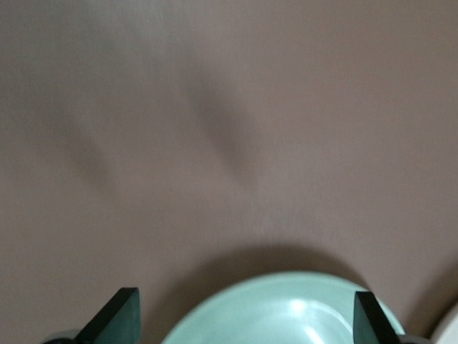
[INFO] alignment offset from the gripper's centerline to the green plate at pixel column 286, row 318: 2 cm to the right, then 5 cm down
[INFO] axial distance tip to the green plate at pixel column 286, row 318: 10 cm
